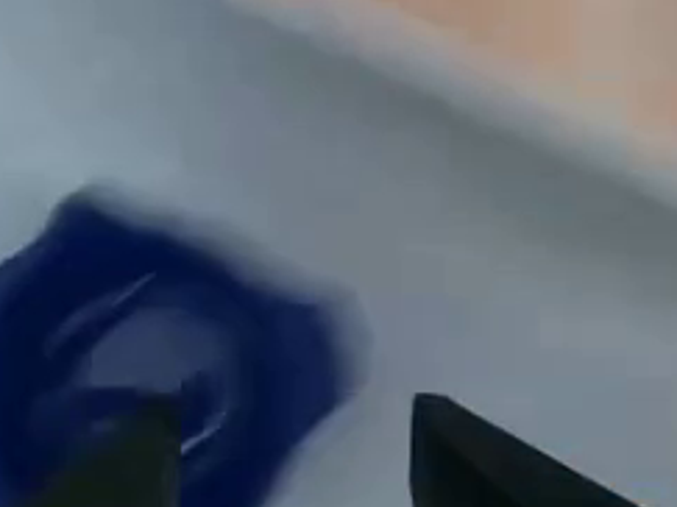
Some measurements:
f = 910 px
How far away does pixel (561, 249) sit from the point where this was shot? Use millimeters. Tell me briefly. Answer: Pixel (561, 249) appears at a camera distance of 166 millimeters.
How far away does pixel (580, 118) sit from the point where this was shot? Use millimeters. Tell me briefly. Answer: Pixel (580, 118) appears at a camera distance of 169 millimeters.
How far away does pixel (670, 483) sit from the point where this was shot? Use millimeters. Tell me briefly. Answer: Pixel (670, 483) appears at a camera distance of 162 millimeters.
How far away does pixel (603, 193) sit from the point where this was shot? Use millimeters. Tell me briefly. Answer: Pixel (603, 193) appears at a camera distance of 168 millimeters.
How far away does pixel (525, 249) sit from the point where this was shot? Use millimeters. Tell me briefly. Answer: Pixel (525, 249) appears at a camera distance of 166 millimeters.
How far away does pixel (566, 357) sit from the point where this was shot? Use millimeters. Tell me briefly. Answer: Pixel (566, 357) appears at a camera distance of 164 millimeters.
